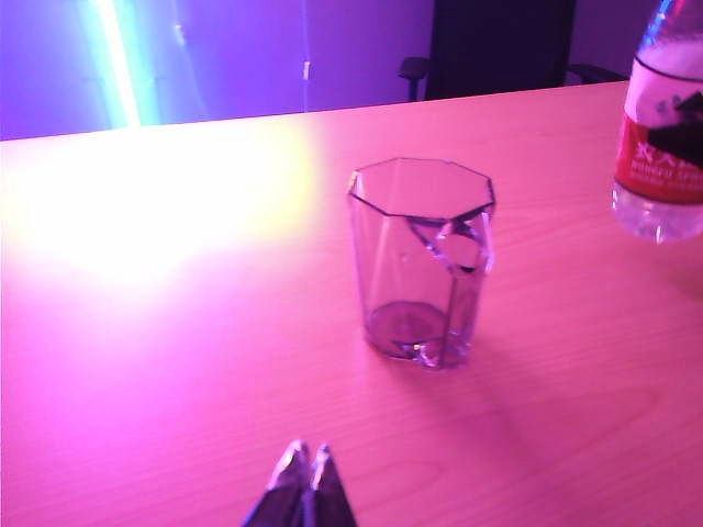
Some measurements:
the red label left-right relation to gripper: right
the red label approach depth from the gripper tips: 26.9 cm
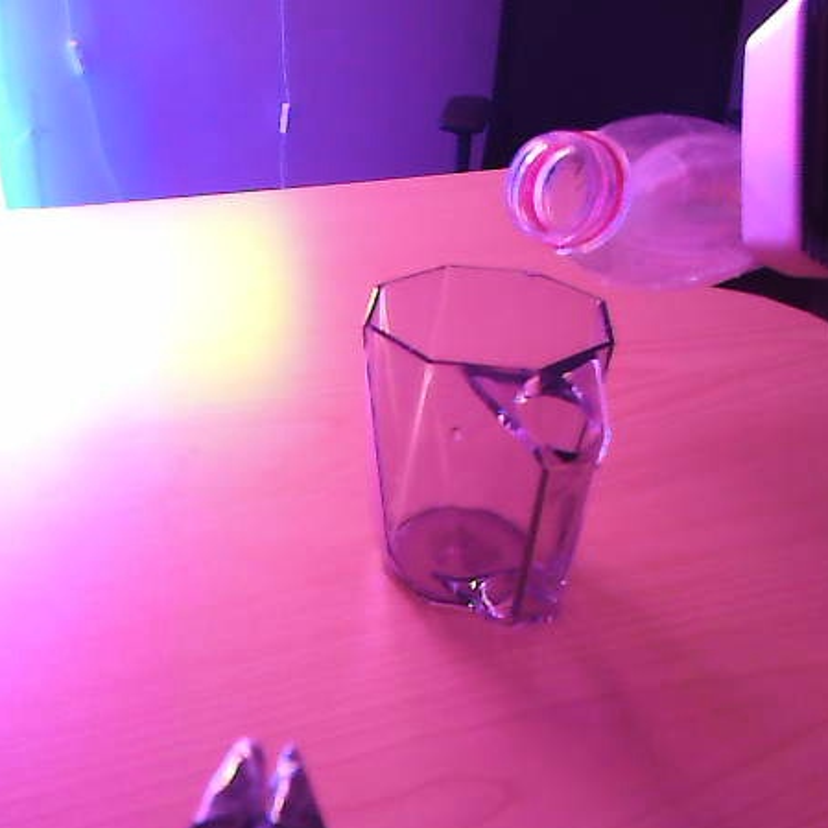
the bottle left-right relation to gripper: right
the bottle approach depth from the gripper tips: 19.8 cm
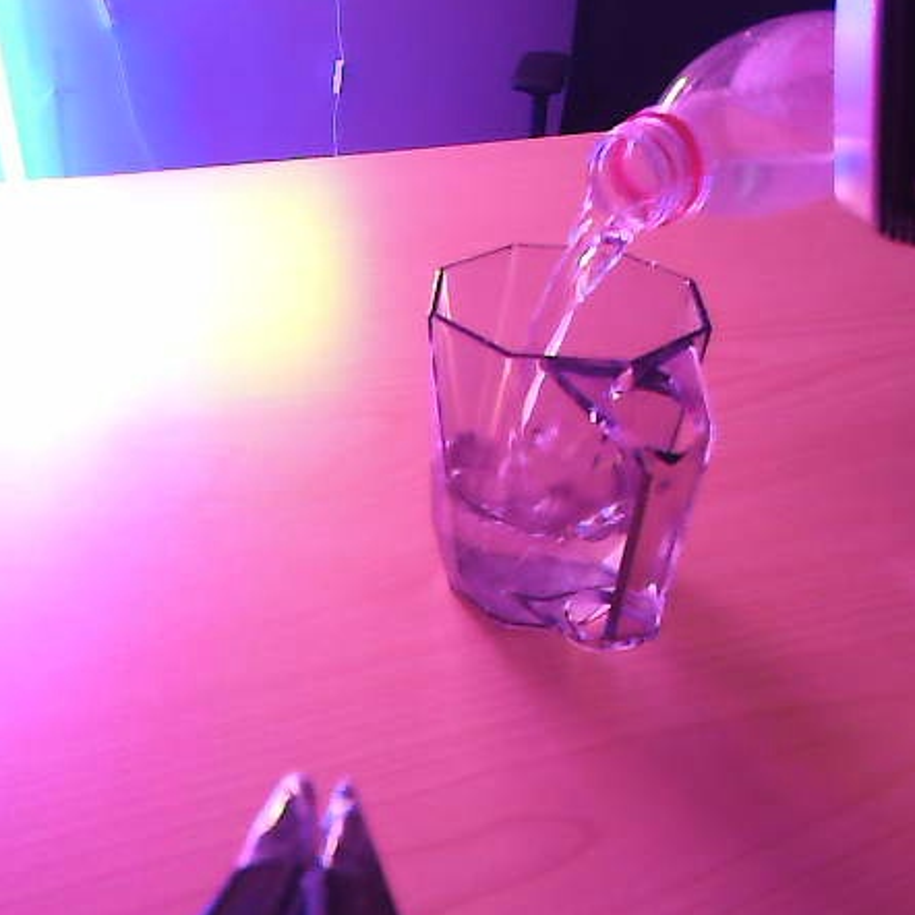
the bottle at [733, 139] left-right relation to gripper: right
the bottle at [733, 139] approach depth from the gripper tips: 22.9 cm
